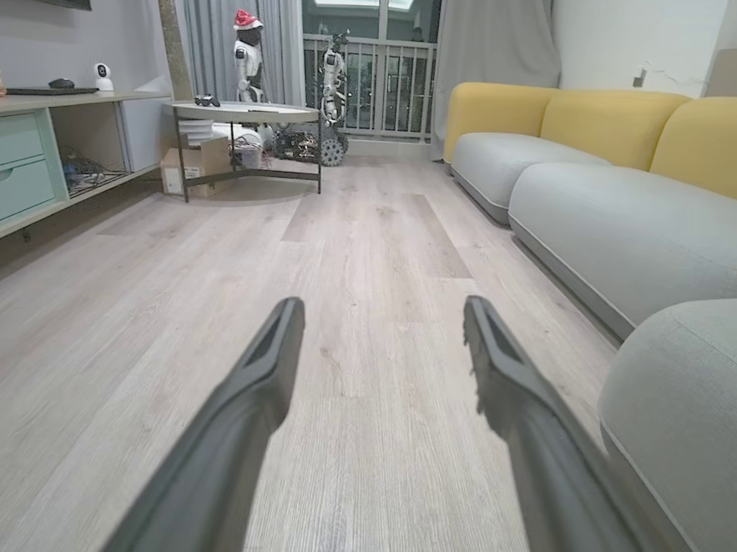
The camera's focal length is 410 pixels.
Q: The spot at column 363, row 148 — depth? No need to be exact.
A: About 385 cm from the camera.
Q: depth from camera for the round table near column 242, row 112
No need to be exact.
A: It's roughly 202 cm from the lens.
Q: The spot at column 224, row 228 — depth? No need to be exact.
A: Looks like 181 cm.
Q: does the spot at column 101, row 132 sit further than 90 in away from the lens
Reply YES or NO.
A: NO
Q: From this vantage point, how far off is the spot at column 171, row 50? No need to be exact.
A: 248 cm from the camera.
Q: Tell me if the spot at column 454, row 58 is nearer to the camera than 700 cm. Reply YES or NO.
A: YES
